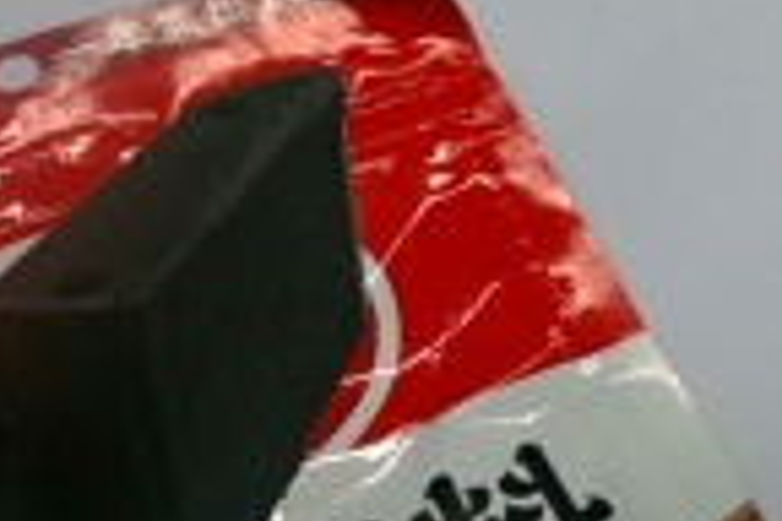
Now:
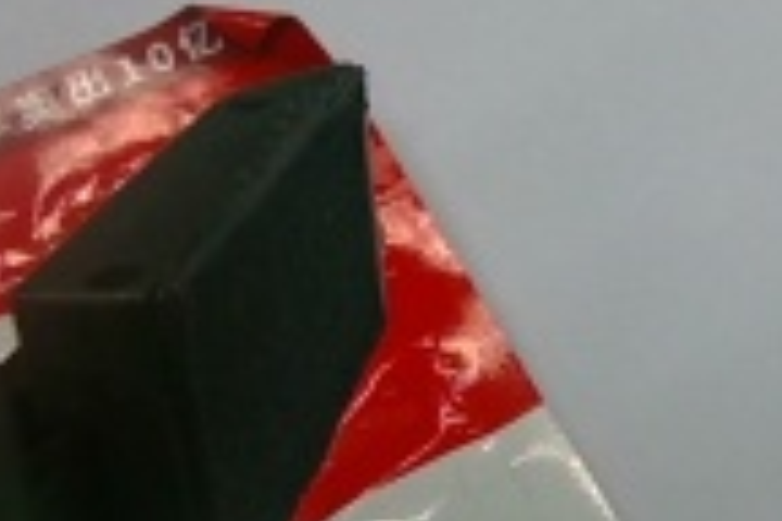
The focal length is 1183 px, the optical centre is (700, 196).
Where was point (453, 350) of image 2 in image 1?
[561, 275]
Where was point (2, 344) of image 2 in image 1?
hidden
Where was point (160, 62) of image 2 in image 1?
out of view
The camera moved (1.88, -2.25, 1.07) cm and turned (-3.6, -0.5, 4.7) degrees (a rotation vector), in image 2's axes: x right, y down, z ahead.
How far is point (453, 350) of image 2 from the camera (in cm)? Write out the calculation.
Same point in image 1: (561, 275)
Lens distortion: small
Without the rotation = (561, 275) rotated by (3.6, 0.5, -4.7) degrees = (576, 211)
Shift in y = 211 - 350 = -139 px
Pixels from centre = 211 - 196 = 15 px
Depth = (focal length * move down - pixels from centre * move ahead) / shift = (1183 * (-2.25) - 15 * 1.07) / (-139) = (-2661.75 - 16.05) / (-139) = -2677.8 / (-139) = 19.3 cm
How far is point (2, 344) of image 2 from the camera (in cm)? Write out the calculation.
Same point in image 1: hidden, so can't triangulate
Depth by eye ≈ 18.7 cm
